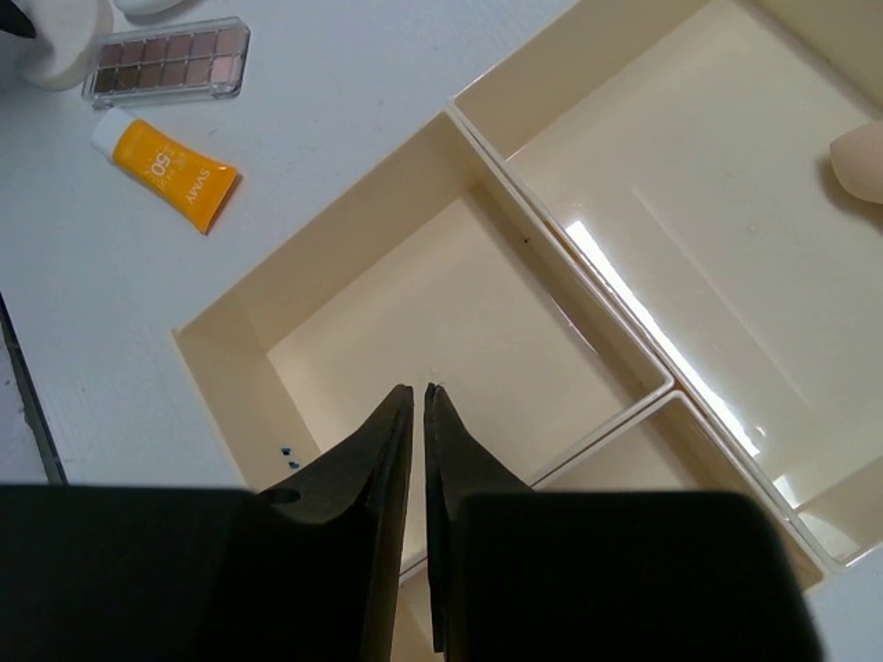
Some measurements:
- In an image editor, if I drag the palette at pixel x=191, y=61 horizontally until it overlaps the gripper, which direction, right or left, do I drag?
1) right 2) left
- 1) right
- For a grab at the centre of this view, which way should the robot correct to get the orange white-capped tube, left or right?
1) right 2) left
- 2) left
